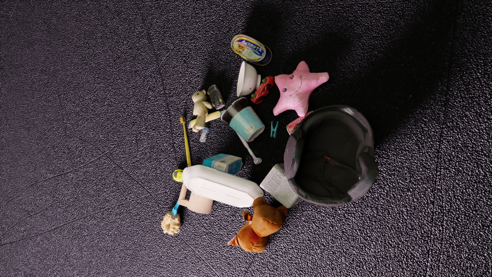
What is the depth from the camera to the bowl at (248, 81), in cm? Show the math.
Opposite edges: (245, 61), (239, 96)
Physical size across the view: about 12.0 cm
Apparent size = sqrt((245 - 239)^2 + (96 - 61)^2) = 36 px
Focal length: about 350 px
Distance from the camera = focal length * physical size / apparent size = 350 * 12.0 / 36 = 116.7 cm
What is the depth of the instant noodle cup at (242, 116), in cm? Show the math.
Opposite edges: (231, 103), (260, 133)
Physical size across the view: about 13.9 cm
Apparent size = sqrt((260 - 231)^2 + (133 - 103)^2) = 42 px
Distance from the camera = focal length * physical size / apparent size = 350 * 13.9 / 42 = 115.8 cm
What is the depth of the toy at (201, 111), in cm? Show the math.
Opposite edges: (202, 89), (201, 129)
Physical size across the view: about 14.3 cm
Apparent size = sqrt((202 - 201)^2 + (129 - 89)^2) = 40 px
Distance from the camera = focal length * physical size / apparent size = 350 * 14.3 / 40 = 125.1 cm
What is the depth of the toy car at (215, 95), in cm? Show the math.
Opposite edges: (210, 85), (221, 108)
Physical size across the view: about 9.0 cm
Apparent size = sqrt((221 - 210)^2 + (108 - 85)^2) = 25 px
Distance from the camera = focal length * physical size / apparent size = 350 * 9.0 / 25 = 126.0 cm
